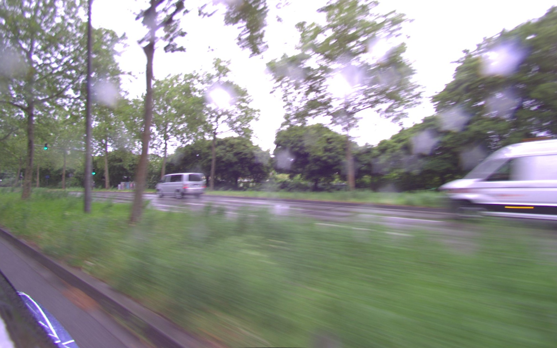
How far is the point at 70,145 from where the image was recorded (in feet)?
157

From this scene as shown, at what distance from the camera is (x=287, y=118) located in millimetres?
18686

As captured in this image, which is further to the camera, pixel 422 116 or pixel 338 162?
pixel 338 162

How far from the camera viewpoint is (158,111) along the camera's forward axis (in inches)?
1291

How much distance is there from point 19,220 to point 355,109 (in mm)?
16513

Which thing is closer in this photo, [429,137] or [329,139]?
[429,137]

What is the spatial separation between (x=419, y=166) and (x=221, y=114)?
52.6ft

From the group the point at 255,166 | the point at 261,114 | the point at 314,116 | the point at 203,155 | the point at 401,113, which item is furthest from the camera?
the point at 255,166

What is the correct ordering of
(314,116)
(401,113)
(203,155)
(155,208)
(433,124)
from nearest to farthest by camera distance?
(155,208)
(401,113)
(314,116)
(433,124)
(203,155)

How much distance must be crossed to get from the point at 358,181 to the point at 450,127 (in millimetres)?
10857

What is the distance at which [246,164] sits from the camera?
39.0 meters

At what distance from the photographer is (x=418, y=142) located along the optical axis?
21.7m

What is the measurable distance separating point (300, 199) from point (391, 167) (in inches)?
383

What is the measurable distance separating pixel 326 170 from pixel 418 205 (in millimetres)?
13622

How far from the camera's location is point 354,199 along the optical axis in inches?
612

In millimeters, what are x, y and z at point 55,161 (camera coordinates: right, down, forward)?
(-40080, -2141, 52978)

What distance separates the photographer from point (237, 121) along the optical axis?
86.3 feet

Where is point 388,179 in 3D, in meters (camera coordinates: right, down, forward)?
(11.56, 0.63, 29.21)

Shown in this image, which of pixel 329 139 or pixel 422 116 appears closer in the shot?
pixel 422 116

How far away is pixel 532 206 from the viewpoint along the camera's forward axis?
8.37m

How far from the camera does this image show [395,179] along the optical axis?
2751cm

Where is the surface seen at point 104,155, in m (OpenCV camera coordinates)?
(-28.48, -2.88, 48.42)

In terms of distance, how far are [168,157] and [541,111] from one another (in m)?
36.1
